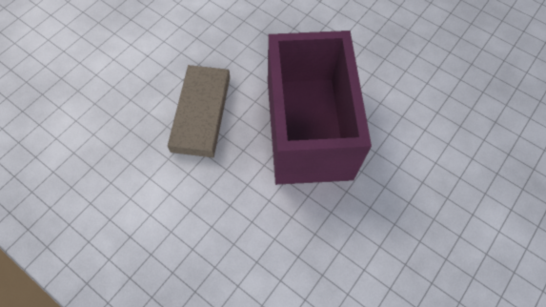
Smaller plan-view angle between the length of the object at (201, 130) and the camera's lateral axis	83 deg
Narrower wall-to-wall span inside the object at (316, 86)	0.044 m
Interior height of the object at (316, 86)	0.047 m
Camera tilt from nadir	27 deg
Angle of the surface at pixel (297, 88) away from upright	90 deg
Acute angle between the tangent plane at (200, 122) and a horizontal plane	0 deg
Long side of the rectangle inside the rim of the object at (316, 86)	0.077 m
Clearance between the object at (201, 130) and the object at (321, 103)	0.030 m
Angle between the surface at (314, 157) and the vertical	0 deg
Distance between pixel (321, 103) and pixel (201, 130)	0.093 m
